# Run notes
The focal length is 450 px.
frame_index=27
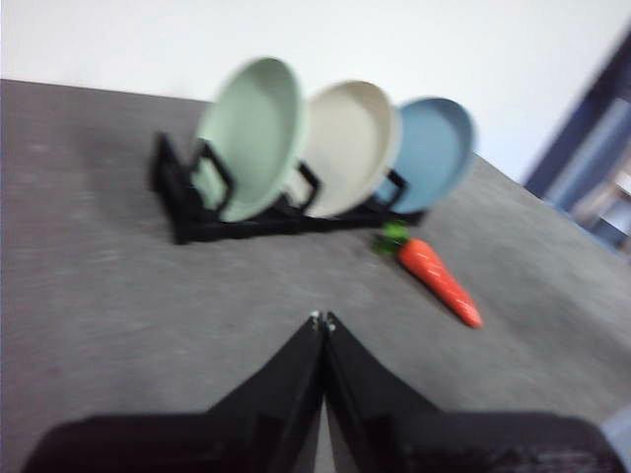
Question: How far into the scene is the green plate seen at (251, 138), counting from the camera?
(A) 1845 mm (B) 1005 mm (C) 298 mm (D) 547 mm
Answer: D

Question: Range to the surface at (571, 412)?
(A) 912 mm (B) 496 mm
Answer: B

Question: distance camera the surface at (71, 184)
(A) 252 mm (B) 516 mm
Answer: B

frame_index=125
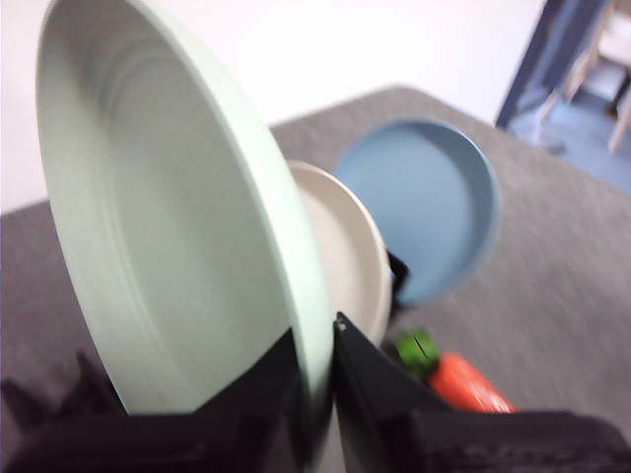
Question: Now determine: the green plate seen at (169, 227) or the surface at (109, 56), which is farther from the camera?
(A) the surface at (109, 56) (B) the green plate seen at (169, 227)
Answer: B

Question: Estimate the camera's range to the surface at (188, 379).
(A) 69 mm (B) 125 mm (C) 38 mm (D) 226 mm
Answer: D

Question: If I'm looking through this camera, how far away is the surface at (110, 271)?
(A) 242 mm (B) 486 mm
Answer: A

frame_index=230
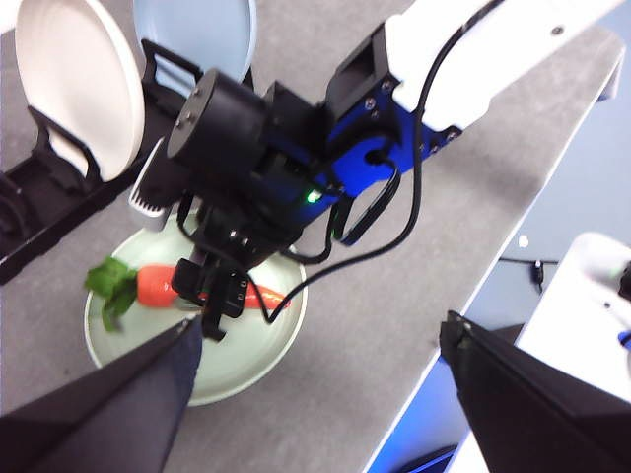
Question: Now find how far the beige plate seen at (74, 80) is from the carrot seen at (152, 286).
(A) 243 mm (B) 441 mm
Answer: A

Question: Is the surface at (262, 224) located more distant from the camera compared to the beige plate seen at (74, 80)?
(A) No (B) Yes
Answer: A

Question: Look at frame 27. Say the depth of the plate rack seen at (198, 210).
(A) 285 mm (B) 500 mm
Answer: B

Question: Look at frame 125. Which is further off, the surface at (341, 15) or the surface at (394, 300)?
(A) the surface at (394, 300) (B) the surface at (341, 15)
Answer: B

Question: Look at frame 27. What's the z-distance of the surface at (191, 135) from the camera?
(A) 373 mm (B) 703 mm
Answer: B

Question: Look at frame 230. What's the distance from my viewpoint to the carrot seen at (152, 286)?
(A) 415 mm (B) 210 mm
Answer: A

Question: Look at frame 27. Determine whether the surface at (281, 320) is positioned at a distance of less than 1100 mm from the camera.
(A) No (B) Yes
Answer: B

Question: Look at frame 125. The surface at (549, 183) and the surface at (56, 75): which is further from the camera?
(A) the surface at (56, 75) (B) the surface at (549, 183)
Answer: B

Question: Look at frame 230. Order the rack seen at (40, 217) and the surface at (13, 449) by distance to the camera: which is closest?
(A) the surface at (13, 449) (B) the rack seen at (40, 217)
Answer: A

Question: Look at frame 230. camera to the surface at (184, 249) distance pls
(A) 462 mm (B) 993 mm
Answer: A

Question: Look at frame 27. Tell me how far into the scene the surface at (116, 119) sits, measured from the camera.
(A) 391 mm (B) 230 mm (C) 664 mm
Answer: C

